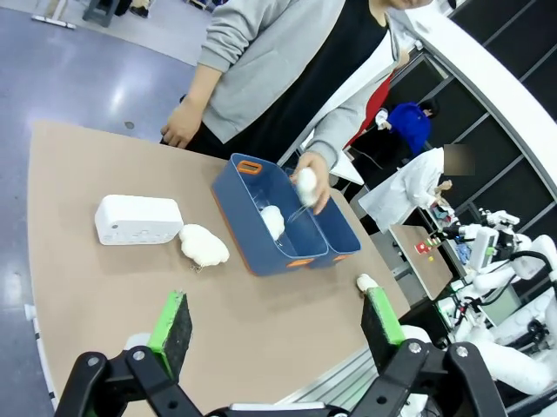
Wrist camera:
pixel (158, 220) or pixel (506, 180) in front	Pixel (158, 220).
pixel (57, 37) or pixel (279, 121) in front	Pixel (279, 121).
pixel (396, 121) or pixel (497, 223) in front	Pixel (497, 223).
